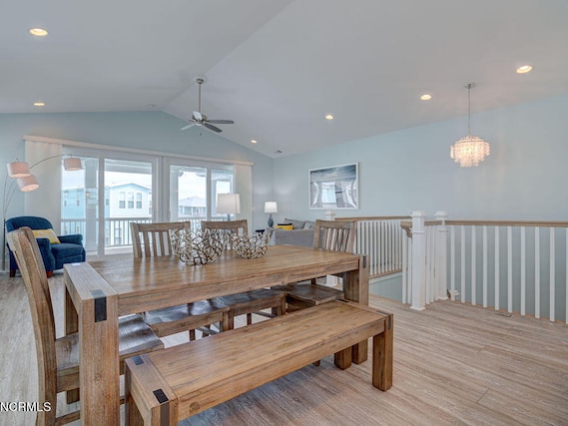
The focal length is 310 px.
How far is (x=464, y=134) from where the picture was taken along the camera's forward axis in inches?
188

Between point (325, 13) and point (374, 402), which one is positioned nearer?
point (374, 402)

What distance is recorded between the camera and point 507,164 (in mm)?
4363

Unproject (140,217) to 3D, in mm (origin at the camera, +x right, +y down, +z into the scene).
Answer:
(-3039, 105, 6361)

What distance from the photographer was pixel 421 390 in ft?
6.12

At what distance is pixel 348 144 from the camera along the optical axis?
6424 mm

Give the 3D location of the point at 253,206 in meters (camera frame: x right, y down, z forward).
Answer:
(-0.82, -0.18, 7.98)

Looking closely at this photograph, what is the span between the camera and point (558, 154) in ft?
13.0

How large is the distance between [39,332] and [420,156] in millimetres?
5477

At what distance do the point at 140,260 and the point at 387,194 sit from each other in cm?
480

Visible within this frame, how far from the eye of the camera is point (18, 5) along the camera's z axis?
2303 mm

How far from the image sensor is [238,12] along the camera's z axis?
3104 mm

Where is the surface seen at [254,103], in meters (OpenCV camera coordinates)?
(-0.54, -1.95, 5.40)

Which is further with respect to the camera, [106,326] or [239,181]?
[239,181]

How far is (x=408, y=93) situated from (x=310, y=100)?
57.5 inches

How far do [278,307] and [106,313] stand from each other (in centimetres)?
143

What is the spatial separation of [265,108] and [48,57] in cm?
319

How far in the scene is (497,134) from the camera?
446 cm

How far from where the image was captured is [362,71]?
13.1 ft

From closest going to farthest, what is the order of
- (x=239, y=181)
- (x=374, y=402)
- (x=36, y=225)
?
(x=374, y=402) < (x=36, y=225) < (x=239, y=181)

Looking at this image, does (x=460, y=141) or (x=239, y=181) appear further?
(x=239, y=181)

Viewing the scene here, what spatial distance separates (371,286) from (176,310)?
126 inches

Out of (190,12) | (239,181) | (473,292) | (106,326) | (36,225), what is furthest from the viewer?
(239,181)
